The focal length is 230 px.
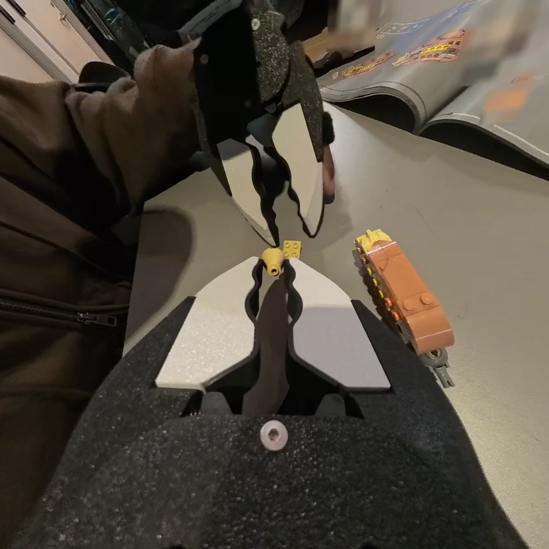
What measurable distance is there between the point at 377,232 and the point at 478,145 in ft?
0.41

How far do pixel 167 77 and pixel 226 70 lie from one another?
103 millimetres

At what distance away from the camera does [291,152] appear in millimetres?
169

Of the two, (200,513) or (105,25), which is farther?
(105,25)

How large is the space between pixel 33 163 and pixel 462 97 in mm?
410

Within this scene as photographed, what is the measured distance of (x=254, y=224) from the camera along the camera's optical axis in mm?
202

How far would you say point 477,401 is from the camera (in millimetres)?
121

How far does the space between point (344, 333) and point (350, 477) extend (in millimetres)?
42

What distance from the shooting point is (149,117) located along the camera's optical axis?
0.819 ft

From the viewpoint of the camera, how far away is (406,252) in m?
0.17

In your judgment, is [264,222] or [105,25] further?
[105,25]

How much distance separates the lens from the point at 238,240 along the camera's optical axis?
23.4cm

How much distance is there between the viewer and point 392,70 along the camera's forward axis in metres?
0.21

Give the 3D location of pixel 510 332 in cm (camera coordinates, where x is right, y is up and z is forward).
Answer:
(13.1, -3.2, 12.8)

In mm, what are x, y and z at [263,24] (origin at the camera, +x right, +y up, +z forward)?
(-7, 158, 145)

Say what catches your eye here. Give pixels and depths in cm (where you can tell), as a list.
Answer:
- plate (293, 249): 20.0 cm
- open instruction booklet (445, 89)
- tan cone (272, 262): 13.3 cm

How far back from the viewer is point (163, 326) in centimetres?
8.0
